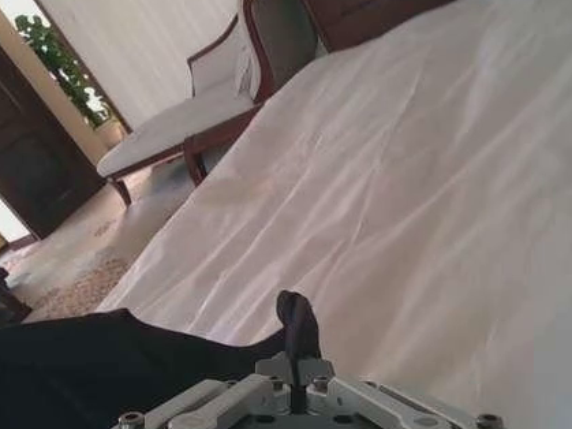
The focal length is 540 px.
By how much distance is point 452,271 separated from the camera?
1.596ft

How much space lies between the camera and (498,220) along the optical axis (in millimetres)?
511

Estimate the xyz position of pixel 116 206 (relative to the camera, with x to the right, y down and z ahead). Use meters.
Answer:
(-1.322, -0.057, 4.134)

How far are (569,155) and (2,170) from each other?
4.781m

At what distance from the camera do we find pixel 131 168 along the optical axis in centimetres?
369.7

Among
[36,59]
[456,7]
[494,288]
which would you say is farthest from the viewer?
[36,59]

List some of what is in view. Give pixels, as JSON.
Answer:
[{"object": "black tuft", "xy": [299, 319]}, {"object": "T-shirt", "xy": [60, 385]}]

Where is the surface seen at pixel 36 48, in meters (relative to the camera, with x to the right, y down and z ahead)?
(-2.231, -1.480, 4.753)

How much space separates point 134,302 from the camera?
77.2 centimetres

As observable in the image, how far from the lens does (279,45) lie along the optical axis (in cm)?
298.7

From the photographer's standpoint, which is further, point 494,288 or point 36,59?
point 36,59

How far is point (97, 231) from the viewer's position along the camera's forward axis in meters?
3.846

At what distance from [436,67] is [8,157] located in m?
4.469

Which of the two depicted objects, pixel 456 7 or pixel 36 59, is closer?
pixel 456 7

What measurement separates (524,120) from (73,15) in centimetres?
417.2

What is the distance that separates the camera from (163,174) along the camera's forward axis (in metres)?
4.180

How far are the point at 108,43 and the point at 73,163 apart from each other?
4.432 feet

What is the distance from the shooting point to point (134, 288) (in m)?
0.813
